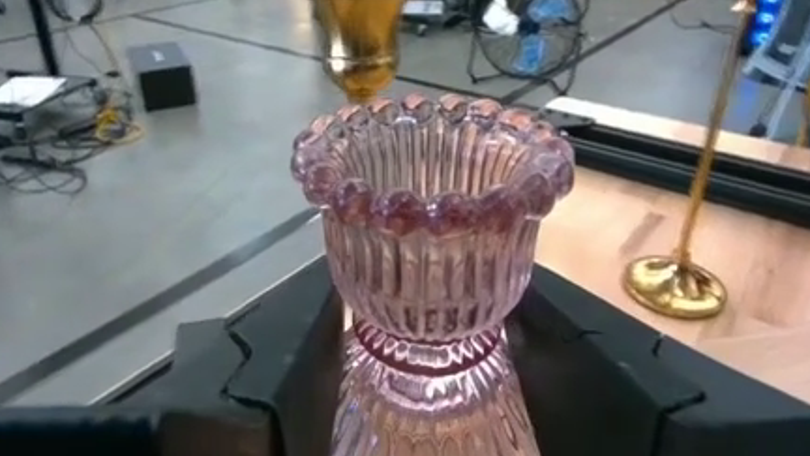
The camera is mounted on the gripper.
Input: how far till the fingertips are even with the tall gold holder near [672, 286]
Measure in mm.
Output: Approx. 269 mm.
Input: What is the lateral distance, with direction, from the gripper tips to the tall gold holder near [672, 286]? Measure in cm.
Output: 19.6 cm right.
